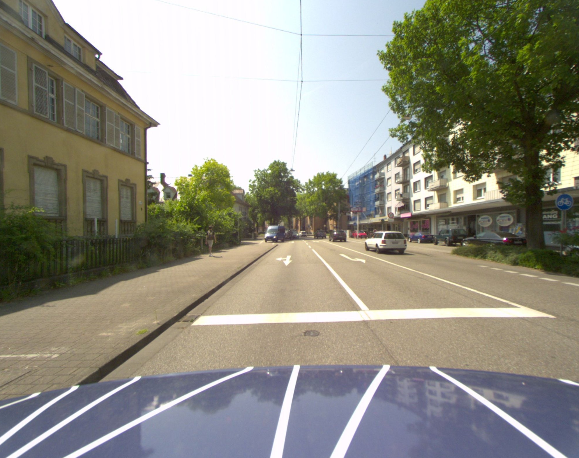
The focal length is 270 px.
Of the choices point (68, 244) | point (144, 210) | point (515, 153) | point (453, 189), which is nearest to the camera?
point (68, 244)

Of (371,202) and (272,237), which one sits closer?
(272,237)

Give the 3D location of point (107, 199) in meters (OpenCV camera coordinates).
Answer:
(-9.57, -1.55, 14.35)

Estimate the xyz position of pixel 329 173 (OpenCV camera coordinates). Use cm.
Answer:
(1217, -1651, 7907)

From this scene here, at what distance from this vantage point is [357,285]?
830cm

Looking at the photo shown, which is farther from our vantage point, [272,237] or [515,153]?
[272,237]

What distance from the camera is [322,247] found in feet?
87.0

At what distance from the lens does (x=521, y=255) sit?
36.5ft

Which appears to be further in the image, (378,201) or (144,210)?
(378,201)

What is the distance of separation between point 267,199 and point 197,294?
47.2 metres

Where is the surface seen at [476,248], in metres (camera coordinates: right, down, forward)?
(10.25, 1.05, 14.14)

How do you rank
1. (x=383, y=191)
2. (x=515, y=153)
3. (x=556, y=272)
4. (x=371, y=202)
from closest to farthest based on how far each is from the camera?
(x=556, y=272)
(x=515, y=153)
(x=383, y=191)
(x=371, y=202)

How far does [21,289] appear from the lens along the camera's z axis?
6389 mm

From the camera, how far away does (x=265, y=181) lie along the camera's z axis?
54.9 metres

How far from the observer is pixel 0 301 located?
18.8 ft

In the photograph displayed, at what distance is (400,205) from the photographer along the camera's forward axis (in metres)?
42.1

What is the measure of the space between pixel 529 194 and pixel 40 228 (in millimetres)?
16905

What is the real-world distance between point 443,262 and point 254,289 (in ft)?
37.4

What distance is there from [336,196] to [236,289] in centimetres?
7103

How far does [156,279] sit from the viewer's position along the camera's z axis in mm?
9538

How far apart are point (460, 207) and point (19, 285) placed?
3358cm

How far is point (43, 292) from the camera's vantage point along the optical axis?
676cm

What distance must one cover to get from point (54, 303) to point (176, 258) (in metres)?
7.80
